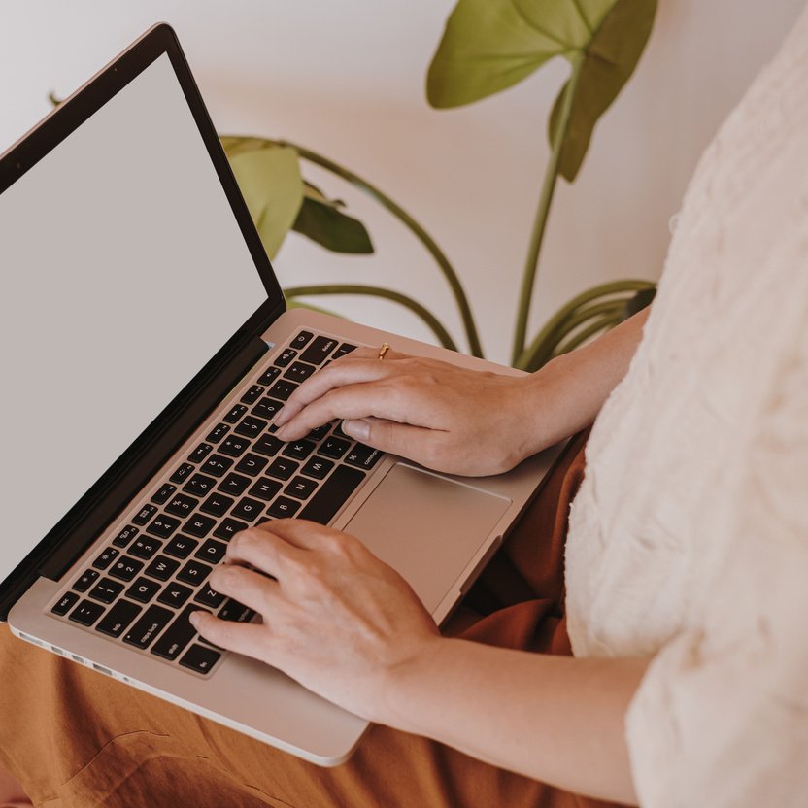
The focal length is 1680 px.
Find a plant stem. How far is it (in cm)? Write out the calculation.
Position in the image: (544, 209)
Edge pixels: (515, 363), (578, 53)
Apparent size = sqrt((578 - 515)^2 + (363 - 53)^2) = 316 px
True size: about 26.2 cm
Depth = focal length * true size / apparent size = 1680 * 26.2 / 316 = 139.3 cm
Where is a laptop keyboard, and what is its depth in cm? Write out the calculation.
Position in the image: (215, 513)
Edge pixels: (108, 636), (354, 346)
Apparent size = sqrt((354 - 108)^2 + (636 - 346)^2) = 380 px
True size: about 23.4 cm
Depth = focal length * true size / apparent size = 1680 * 23.4 / 380 = 103.5 cm
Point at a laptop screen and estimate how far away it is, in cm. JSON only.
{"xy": [66, 317], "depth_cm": 102.6}
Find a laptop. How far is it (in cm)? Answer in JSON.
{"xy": [138, 400], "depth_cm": 106.7}
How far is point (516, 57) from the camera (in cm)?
130.0
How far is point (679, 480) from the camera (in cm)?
81.6
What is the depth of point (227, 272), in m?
1.130
